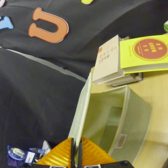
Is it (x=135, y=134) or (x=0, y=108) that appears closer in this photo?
(x=135, y=134)

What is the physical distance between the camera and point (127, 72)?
352 mm

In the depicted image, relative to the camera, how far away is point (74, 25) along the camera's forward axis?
547mm

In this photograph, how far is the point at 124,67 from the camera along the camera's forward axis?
0.34 m

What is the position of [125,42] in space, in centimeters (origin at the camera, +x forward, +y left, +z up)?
(39.6, -19.0, 21.7)

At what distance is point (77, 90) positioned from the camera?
106.4 cm

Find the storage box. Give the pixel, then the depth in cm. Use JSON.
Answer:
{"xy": [122, 121], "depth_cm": 18.4}

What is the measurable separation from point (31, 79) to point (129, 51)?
0.88m

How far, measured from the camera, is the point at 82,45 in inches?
27.60

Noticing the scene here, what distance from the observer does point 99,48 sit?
607 mm

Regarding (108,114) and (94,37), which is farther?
(94,37)

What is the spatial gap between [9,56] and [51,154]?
1.15 m

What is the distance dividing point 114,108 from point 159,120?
197 mm

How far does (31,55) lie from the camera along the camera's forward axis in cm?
94.4

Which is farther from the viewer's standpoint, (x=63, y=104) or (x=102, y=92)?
(x=63, y=104)

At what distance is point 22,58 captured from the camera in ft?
2.93

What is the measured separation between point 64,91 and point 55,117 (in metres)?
0.32

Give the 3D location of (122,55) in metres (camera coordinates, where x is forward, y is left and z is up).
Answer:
(0.370, -0.154, 0.130)
